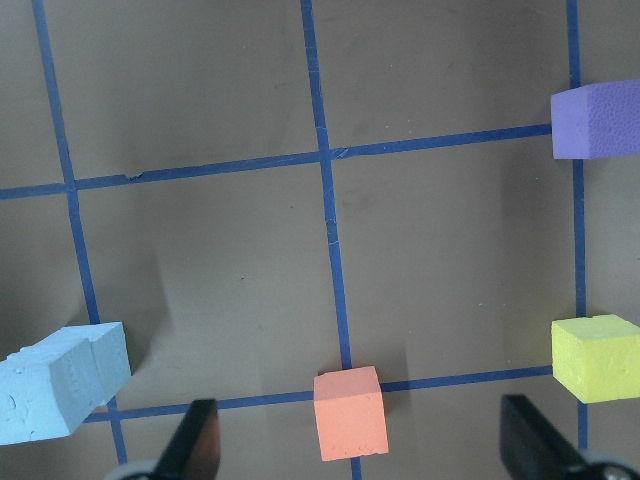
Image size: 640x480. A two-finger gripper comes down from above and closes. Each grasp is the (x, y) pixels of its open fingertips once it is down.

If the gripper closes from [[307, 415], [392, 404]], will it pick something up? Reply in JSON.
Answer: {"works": true}

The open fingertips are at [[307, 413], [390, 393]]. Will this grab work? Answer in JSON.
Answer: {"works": true}

